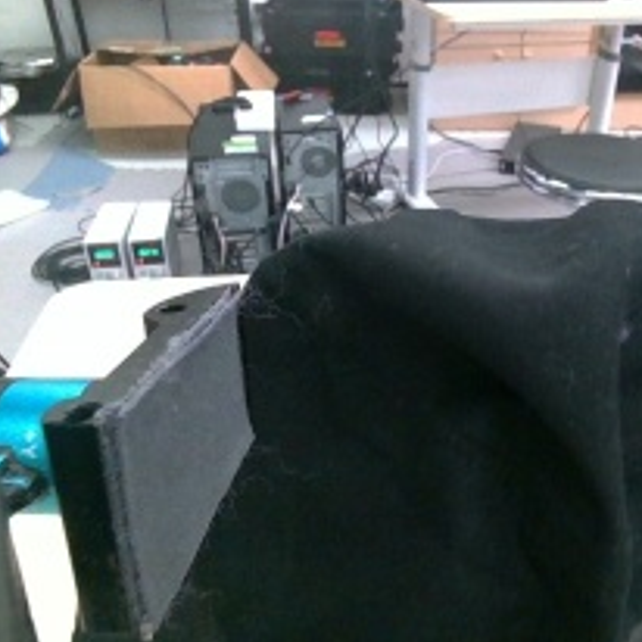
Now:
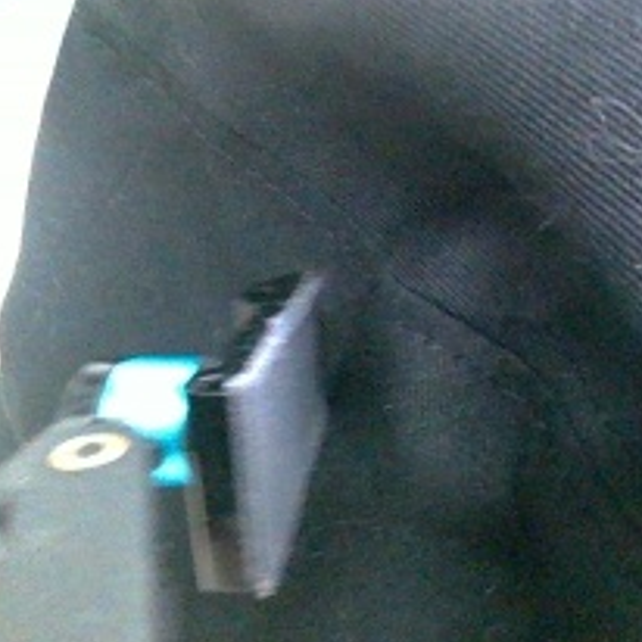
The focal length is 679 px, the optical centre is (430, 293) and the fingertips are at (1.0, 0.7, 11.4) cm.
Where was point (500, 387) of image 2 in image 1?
[510, 487]
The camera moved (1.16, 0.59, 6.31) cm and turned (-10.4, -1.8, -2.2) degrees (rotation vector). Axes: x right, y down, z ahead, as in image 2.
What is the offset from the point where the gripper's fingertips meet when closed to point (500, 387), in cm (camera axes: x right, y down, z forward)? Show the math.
Same point in image 1: (510, 487)
Lens distortion: small
With the camera's turn undone = (510, 487) rotated by (10.4, 1.8, 2.2) degrees = (524, 363)
Shift in x = 524 - 500 = 24 px
Pixels from centre = 524 - 430 = 94 px
Depth = (focal length · move right - pixels from centre · move ahead) / shift = (679 · 1.16 - 94 · 6.31) / 24 = (787.64 - 593.14) / 24 = 194.5 / 24 = 8.1 cm
Right of the camera = (x - centre x) · depth / focal length = (500 - 430) · 8.1 / 679 = 0.8 cm
Down from the camera = (y - centre y) · depth / focal length = (387 - 293) · 8.1 / 679 = 1.1 cm
Offset = (right, down, depth) - fingertips = (0.8, 1.1, 8.1) - (1.0, 0.7, 11.4) = (-0.2, 0.4, -3.3) cm
Is that point where the fingertips would close? maybe
